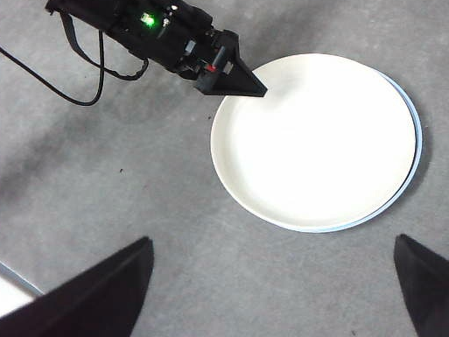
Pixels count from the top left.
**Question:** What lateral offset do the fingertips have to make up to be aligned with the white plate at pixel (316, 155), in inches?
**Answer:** The left-right offset of the white plate at pixel (316, 155) with respect to the end effector is 1.8 inches right.

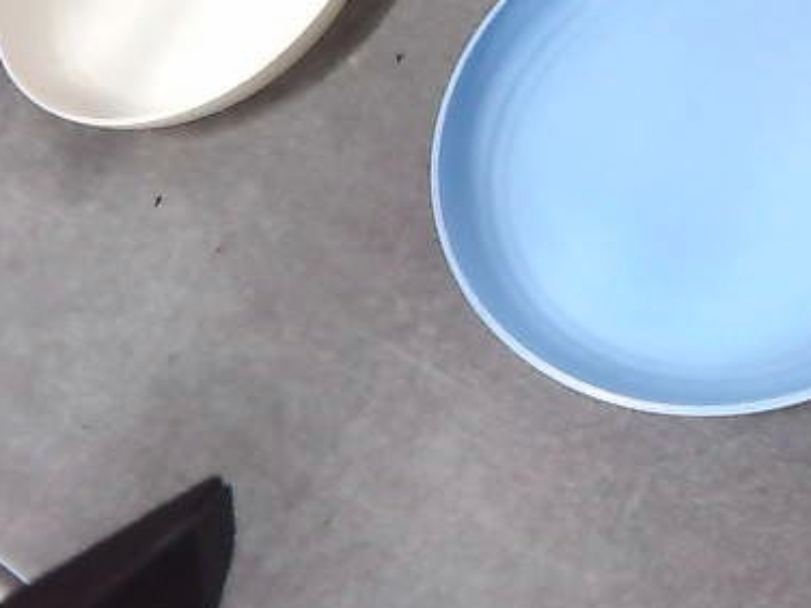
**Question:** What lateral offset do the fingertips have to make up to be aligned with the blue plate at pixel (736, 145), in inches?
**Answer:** The left-right offset of the blue plate at pixel (736, 145) with respect to the end effector is 2.9 inches right.

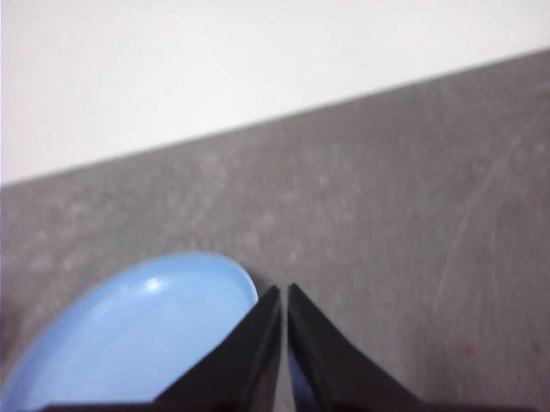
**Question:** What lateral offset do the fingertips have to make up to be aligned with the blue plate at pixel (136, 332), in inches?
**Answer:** The left-right offset of the blue plate at pixel (136, 332) with respect to the end effector is 4.9 inches left.

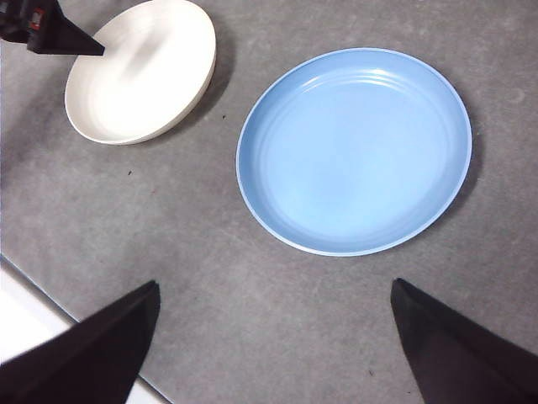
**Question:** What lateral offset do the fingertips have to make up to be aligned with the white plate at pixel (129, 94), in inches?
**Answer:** The left-right offset of the white plate at pixel (129, 94) with respect to the end effector is 6.9 inches left.

